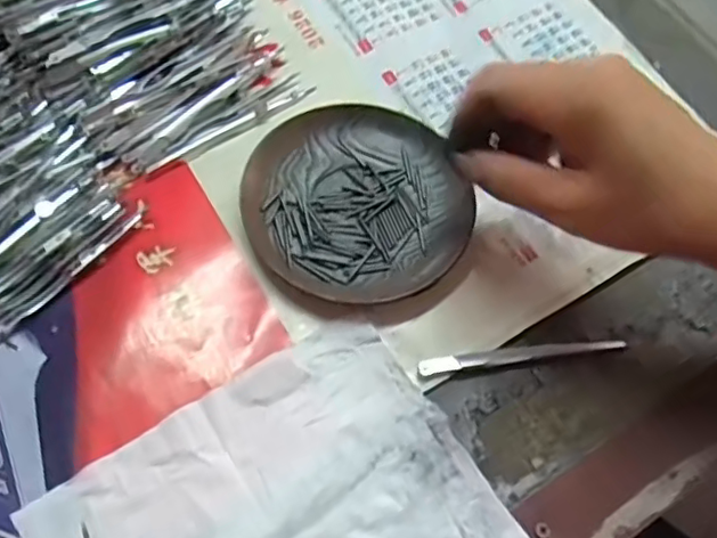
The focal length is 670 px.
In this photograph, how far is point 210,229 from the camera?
349 mm

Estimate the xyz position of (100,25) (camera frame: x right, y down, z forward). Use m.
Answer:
(-0.142, -0.134, 0.366)

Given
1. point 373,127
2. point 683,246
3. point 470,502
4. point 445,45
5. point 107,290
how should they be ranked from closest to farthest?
point 683,246, point 470,502, point 107,290, point 373,127, point 445,45

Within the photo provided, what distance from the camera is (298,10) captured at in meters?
0.419

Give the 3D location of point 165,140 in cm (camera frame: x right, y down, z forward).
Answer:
(-10.4, -6.9, 36.1)

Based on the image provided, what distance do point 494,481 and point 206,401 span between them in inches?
5.33

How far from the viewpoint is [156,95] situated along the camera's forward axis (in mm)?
367

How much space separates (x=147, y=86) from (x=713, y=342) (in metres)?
0.327

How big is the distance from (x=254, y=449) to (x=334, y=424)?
0.121 ft

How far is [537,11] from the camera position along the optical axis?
435 millimetres

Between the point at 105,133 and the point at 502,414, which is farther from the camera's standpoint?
the point at 105,133

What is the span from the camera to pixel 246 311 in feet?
1.082

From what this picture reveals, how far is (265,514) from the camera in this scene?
11.03 inches

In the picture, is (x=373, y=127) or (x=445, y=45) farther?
(x=445, y=45)

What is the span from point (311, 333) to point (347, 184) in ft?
0.282

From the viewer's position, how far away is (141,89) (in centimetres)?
36.8

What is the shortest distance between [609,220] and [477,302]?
0.094m

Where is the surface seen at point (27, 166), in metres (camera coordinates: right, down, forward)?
(-0.164, -0.051, 0.330)

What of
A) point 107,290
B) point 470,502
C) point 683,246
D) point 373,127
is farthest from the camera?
point 373,127

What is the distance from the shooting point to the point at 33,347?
31.6 cm

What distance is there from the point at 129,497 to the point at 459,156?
0.206 meters

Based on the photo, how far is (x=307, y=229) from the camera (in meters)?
0.344
